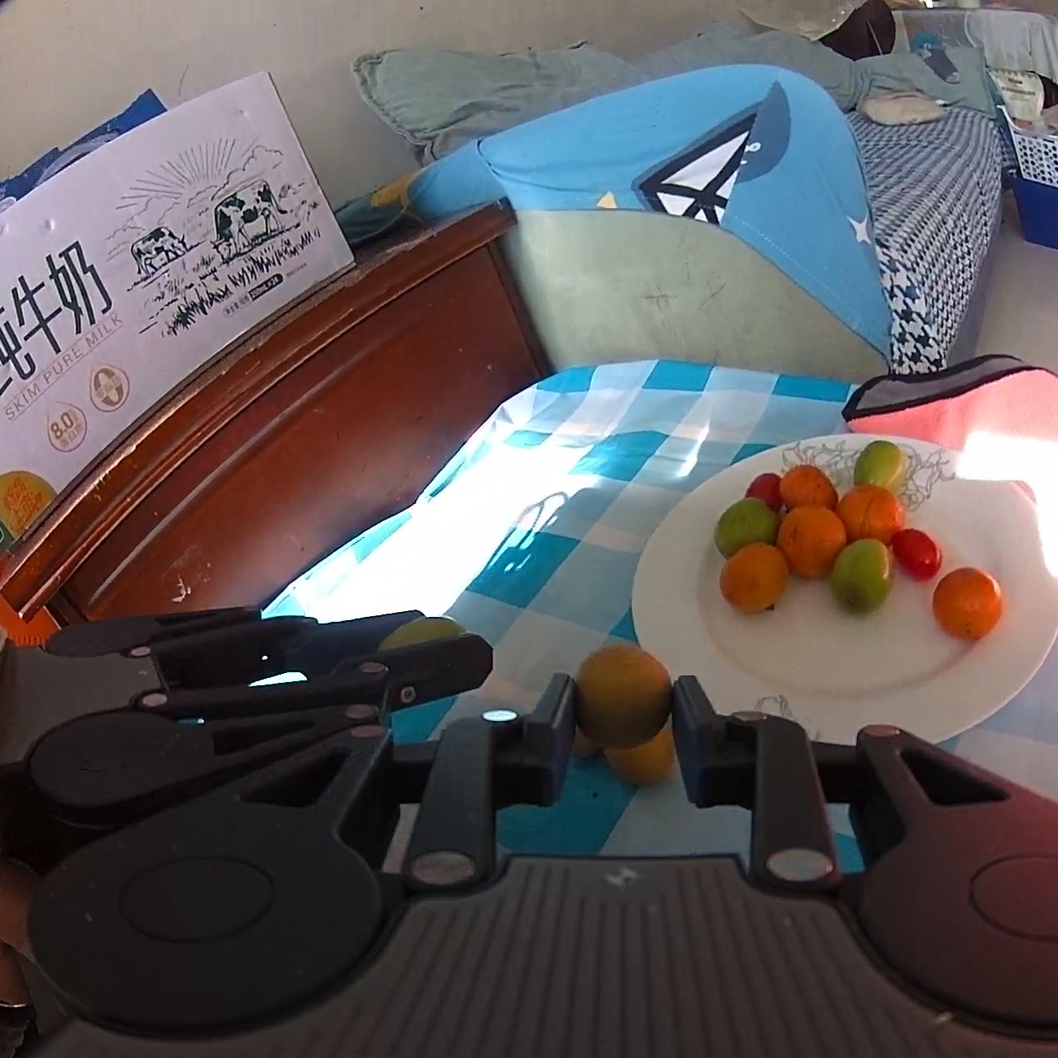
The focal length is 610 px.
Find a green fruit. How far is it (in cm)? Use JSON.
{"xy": [861, 578], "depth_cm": 24.2}
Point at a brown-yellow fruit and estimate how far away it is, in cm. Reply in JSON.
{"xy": [626, 688], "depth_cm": 13.8}
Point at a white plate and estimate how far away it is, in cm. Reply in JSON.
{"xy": [811, 662], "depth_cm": 24.2}
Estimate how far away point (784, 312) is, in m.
0.408
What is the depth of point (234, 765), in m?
0.095
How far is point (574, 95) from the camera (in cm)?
77.5
